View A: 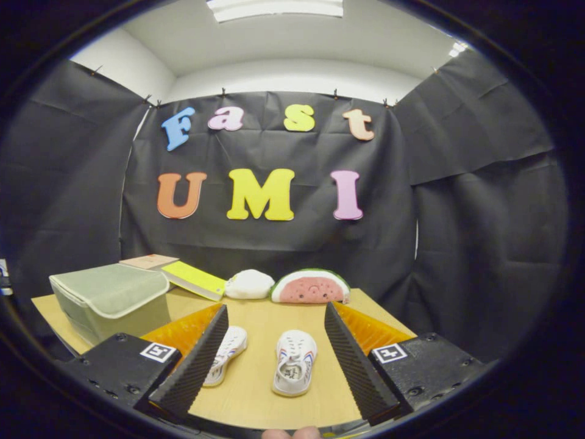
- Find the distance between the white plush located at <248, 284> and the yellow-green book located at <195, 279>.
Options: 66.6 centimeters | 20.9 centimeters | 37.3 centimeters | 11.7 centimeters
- 20.9 centimeters
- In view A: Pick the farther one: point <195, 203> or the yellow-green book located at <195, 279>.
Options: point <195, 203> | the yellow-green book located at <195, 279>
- point <195, 203>
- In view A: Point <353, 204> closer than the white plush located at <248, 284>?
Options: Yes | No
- No
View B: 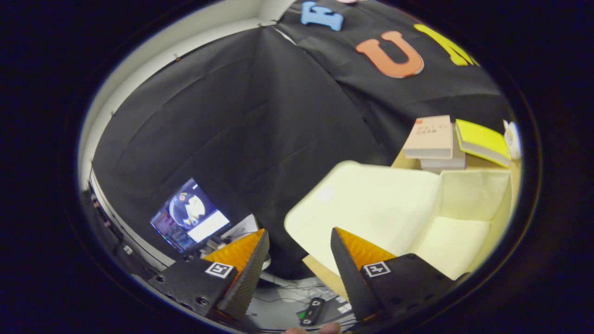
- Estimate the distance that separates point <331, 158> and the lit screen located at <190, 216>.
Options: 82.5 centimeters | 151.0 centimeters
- 82.5 centimeters
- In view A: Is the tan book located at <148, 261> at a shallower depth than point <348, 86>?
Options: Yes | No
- Yes
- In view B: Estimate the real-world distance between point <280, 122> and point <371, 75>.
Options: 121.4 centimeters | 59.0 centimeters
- 59.0 centimeters
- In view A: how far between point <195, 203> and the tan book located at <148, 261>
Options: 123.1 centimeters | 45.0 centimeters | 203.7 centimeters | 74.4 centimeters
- 45.0 centimeters
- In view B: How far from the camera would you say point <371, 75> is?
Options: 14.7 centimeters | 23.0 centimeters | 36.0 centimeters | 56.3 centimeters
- 56.3 centimeters
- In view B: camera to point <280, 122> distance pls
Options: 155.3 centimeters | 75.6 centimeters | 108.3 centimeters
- 75.6 centimeters
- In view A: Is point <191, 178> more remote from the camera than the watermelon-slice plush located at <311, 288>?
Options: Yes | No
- Yes
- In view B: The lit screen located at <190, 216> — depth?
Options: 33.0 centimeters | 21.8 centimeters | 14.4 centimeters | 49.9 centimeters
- 49.9 centimeters
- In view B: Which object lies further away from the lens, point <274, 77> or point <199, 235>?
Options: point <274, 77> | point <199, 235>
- point <274, 77>
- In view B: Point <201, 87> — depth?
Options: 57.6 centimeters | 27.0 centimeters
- 57.6 centimeters
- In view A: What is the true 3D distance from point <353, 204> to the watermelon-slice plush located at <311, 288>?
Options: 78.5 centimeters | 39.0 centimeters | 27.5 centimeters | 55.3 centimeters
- 55.3 centimeters
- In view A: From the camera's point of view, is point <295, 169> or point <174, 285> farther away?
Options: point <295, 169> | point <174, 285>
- point <295, 169>
